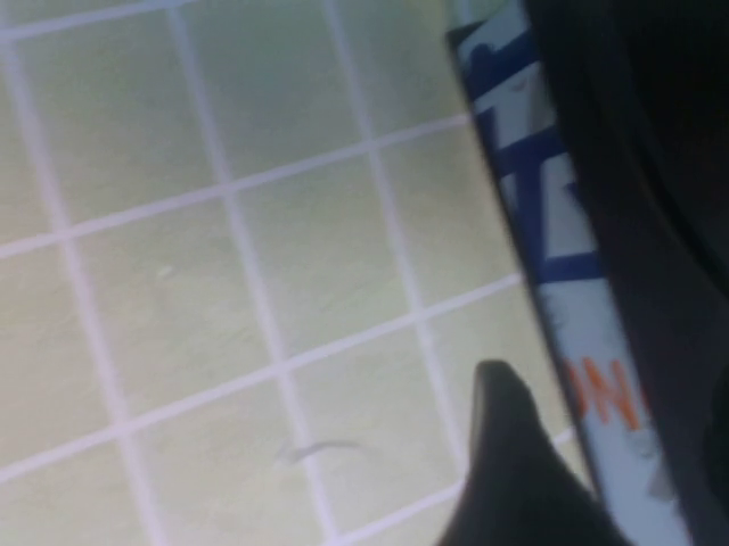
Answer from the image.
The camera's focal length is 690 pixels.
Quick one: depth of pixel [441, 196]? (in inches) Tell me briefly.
The distance from the camera to pixel [441, 196] is 7.7 inches.

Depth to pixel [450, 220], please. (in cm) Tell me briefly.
The estimated depth of pixel [450, 220] from the camera is 19.6 centimeters.

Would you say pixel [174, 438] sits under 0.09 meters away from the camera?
Nope.

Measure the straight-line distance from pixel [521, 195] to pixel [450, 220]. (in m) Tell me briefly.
A straight line from pixel [521, 195] to pixel [450, 220] would be 0.023 meters long.

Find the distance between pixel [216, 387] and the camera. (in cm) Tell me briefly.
The estimated depth of pixel [216, 387] from the camera is 17.3 centimeters.

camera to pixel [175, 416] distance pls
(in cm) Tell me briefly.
In this image, the depth of pixel [175, 416] is roughly 17.0 centimeters.

